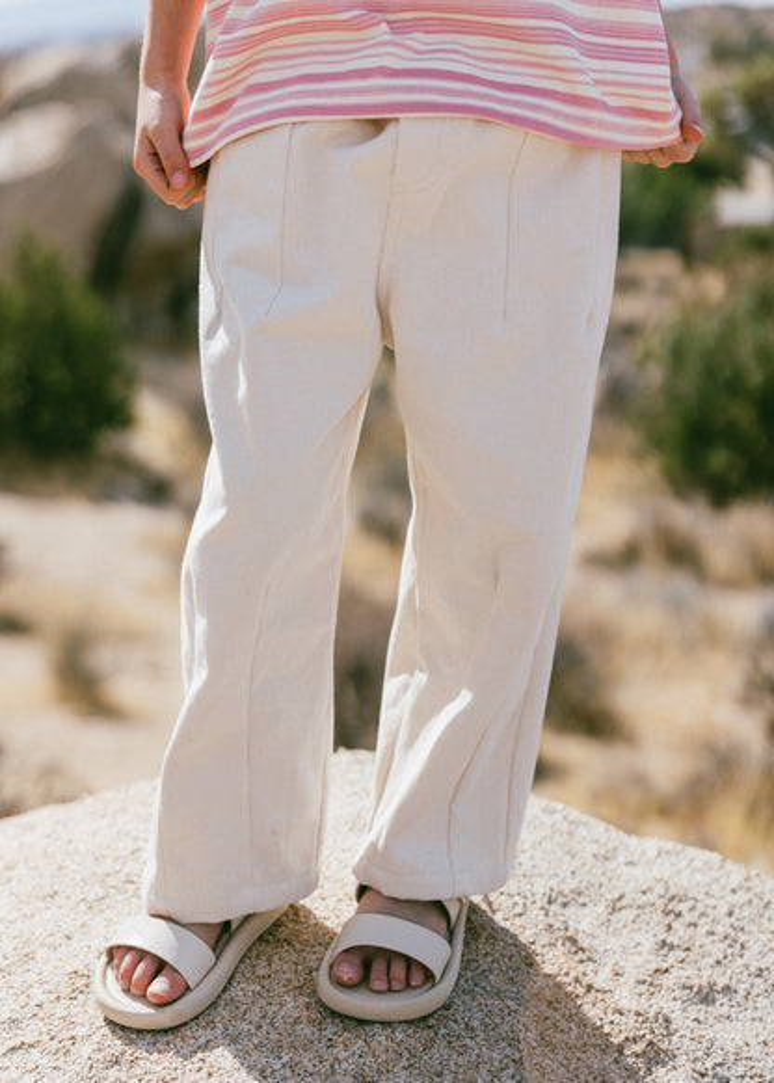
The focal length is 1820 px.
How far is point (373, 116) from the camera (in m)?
1.26
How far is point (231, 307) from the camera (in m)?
1.31
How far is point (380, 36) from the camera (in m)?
1.27
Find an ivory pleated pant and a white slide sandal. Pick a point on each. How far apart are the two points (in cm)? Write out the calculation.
Ivory pleated pant: pixel (475, 475), depth ~ 132.1 cm
White slide sandal: pixel (183, 961), depth ~ 135.5 cm
Gap across the image ~ 42.1 cm
Depth gap = 135.5 - 132.1 = 3.4 cm
Total distance = sqrt(gap across the image**2 + depth gap**2) = sqrt(42.1**2 + 3.4**2) = 42.2 cm
